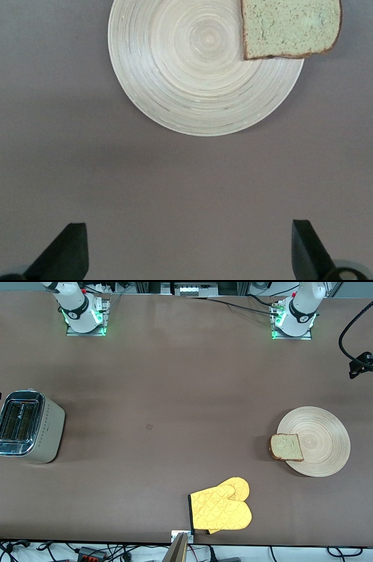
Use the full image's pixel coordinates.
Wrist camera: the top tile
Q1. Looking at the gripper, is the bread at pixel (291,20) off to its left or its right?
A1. Right

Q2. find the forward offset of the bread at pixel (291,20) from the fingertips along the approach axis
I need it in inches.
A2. 13.6in

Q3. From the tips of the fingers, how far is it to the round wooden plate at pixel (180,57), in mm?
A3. 414mm

